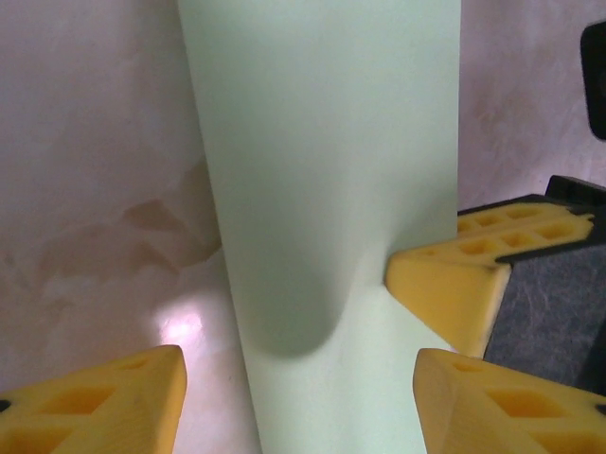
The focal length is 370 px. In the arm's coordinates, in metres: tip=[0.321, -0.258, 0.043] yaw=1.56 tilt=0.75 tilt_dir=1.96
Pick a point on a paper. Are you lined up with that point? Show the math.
Paper: at (327, 99)
Where the gripper would land if lowered vertically: (248, 333)
Offset right in the image ~ 0.015 m
Offset up in the image ~ 0.066 m
Image right, in the arm's axes = (cos(yaw), sin(yaw)) = (cos(1.56), sin(1.56)) = (0.011, 1.000)
Image up, in the arm's axes = (-sin(yaw), cos(yaw)) = (-1.000, 0.011)
Move = offset right * image right + offset up * image up = 0.015 * (0.011, 1.000) + 0.066 * (-1.000, 0.011) = (-0.066, 0.016) m
Goal = tip + move = (0.321, -0.258) + (-0.066, 0.016) = (0.255, -0.242) m
Length of the move = sqrt((-0.066)**2 + 0.016**2) = 0.068 m
Lined up (within 0.02 m)? 0.068 >= 0.02, so no
